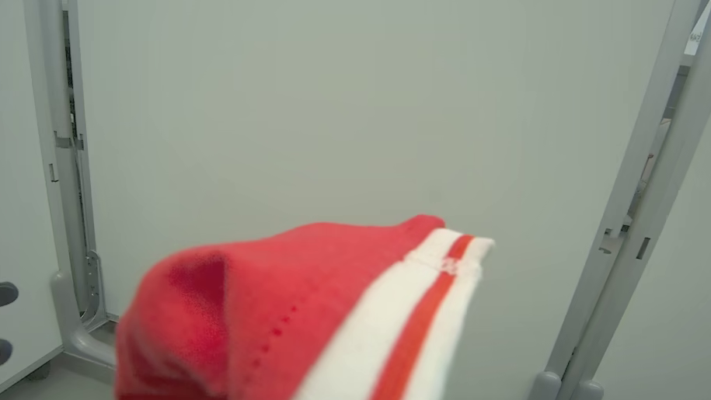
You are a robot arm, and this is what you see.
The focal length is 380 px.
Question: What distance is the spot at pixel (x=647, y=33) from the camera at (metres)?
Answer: 0.543 metres

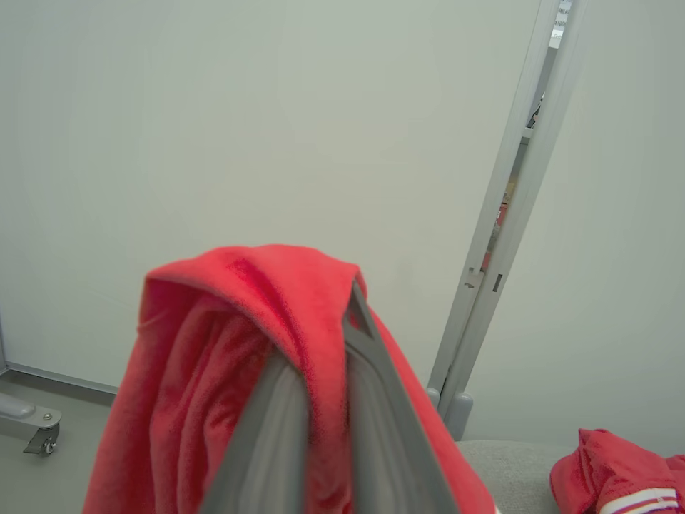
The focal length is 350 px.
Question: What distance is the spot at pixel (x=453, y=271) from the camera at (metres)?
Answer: 0.670 metres

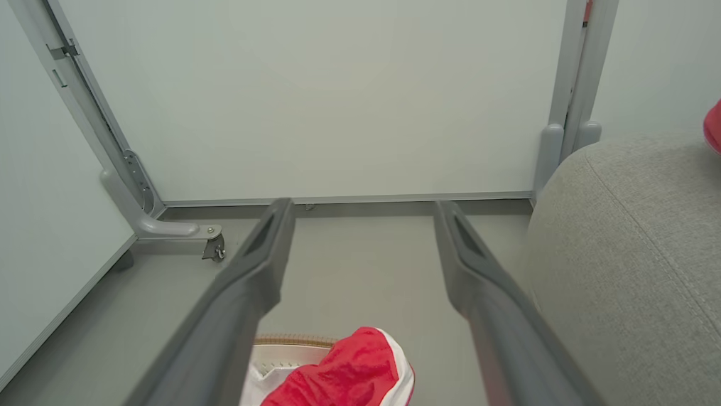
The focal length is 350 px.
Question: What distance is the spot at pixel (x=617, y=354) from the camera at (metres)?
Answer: 0.287 metres

